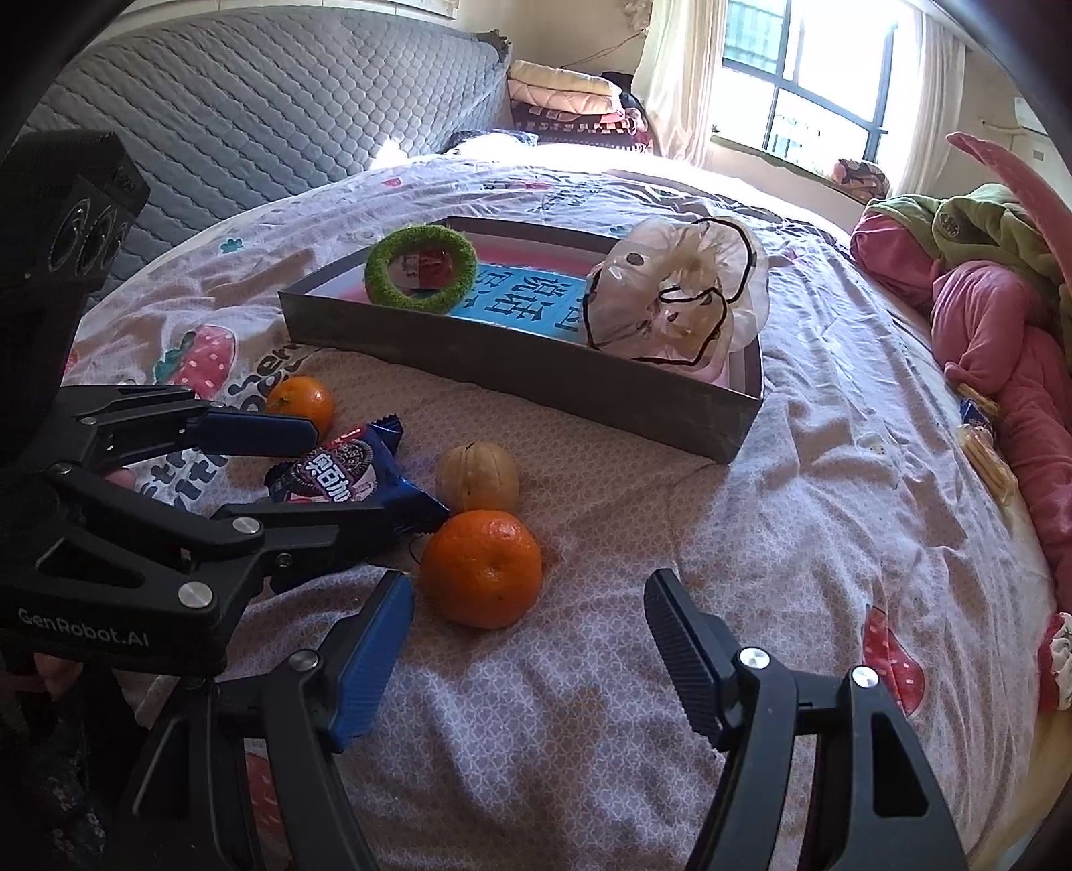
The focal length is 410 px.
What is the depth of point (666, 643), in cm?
9.5
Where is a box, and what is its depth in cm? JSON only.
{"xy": [656, 403], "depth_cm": 17.9}
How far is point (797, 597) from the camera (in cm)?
13.4
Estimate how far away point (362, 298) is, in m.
0.279
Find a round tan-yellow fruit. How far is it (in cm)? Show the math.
Pixel: (478, 473)
Opposite edges: (436, 477), (518, 477)
Size in pixels = 518 − 436 = 82 px
Real size ≈ 3.1 cm
Distance from the camera = focal length × real size ÷ size in pixels = 410 × 3.1 ÷ 82 = 15.5 cm
